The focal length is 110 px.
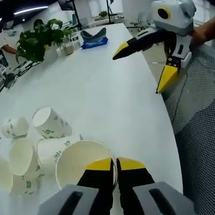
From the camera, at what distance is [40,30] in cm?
43.4

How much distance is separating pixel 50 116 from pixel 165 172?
9.18 inches

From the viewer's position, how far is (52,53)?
603 millimetres

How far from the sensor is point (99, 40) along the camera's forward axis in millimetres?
599

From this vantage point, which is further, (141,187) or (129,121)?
(129,121)

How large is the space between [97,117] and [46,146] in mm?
139

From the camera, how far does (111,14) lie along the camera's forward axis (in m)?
2.051

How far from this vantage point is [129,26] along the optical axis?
4026mm

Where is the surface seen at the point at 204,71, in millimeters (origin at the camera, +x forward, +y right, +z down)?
(153, 204, -76)

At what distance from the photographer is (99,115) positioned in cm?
26.5

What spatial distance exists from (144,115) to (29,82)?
653 mm

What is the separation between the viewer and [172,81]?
15.0cm

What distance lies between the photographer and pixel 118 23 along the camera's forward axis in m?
2.415

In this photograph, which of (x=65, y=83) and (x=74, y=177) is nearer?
(x=74, y=177)

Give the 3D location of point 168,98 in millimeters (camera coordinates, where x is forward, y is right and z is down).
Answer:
(263, 165, -24)

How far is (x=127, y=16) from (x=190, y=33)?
216.92 inches

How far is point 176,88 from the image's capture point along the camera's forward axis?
0.236 meters

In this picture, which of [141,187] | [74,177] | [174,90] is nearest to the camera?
[141,187]

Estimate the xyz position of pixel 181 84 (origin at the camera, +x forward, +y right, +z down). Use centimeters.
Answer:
(22.1, 18.2, -5.8)

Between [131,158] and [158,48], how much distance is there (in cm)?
293.8

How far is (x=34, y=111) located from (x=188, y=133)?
0.469 meters

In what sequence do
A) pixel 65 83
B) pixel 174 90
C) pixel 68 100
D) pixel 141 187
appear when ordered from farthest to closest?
pixel 65 83 > pixel 68 100 > pixel 174 90 > pixel 141 187

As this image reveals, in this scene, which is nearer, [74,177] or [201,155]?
[74,177]
